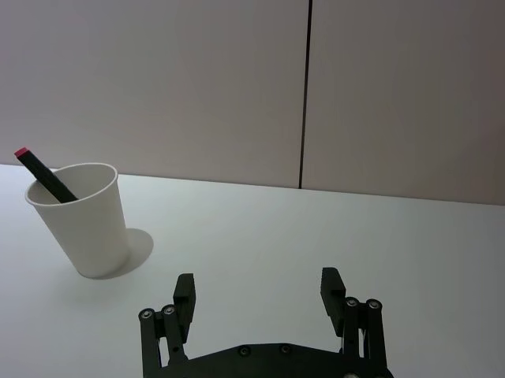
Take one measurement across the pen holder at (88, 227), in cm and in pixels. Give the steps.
Actual size ~ 13.0 cm
Edges: (59, 169), (125, 260)
Size in the image = sqrt((125 - 59)**2 + (260 - 169)**2) = 112 px
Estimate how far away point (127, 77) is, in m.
0.47
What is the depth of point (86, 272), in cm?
35.8
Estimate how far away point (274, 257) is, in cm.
38.6
